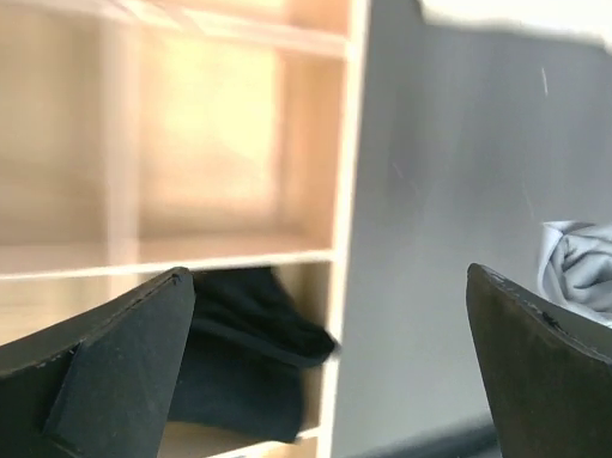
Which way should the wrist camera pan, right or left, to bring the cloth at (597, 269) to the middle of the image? right
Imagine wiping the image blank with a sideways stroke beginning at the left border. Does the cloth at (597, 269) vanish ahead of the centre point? no
